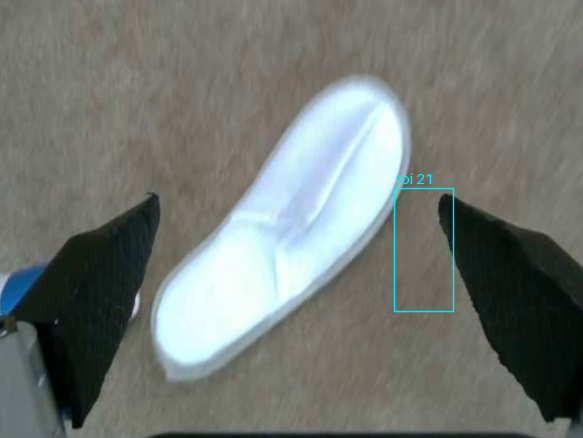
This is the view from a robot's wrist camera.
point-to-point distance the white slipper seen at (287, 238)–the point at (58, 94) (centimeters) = 37
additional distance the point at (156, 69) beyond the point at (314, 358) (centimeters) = 10
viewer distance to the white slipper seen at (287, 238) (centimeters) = 33
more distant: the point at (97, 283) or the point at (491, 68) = point at (491, 68)
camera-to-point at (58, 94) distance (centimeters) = 45
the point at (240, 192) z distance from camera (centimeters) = 37
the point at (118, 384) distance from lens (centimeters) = 36
